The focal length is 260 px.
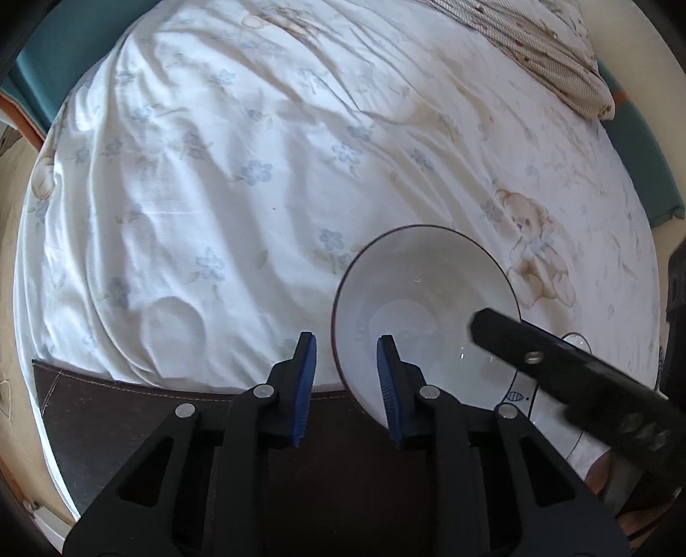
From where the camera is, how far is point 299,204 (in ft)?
0.557

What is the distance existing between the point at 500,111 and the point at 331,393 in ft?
1.223

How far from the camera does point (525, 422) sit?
55mm

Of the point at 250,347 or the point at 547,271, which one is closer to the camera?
the point at 250,347

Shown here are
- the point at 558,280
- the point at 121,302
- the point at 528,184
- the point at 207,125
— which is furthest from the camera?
the point at 528,184

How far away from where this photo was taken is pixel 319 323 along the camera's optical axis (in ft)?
0.514

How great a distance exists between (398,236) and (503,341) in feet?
0.242

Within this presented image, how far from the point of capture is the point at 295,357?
96 mm

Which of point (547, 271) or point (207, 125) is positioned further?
point (547, 271)

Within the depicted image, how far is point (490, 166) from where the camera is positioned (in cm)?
22.5

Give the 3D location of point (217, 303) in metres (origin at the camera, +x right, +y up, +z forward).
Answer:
(-0.076, -0.016, 0.144)

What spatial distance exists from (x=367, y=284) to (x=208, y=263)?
0.096 metres

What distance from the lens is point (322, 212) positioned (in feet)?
0.568

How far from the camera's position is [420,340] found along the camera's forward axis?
0.156 metres

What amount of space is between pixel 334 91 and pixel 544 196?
0.259 meters

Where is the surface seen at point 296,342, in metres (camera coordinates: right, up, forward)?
(-0.028, -0.040, 0.151)

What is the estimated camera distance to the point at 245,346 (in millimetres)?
143

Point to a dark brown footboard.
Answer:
(129, 407)
